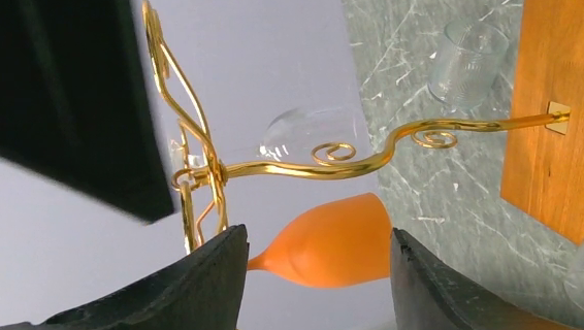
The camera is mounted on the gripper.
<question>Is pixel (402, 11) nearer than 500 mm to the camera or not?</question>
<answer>No.</answer>
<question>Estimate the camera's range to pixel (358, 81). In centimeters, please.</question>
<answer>Pixel (358, 81) sits about 86.4 cm away.</answer>
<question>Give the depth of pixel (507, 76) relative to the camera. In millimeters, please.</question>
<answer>458 mm.</answer>
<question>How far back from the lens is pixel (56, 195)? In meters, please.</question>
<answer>0.761 m or so.</answer>
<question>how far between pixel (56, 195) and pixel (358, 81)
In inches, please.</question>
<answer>Close to 22.2 in.</answer>
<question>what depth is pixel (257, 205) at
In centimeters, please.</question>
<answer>Looks like 81.4 cm.</answer>
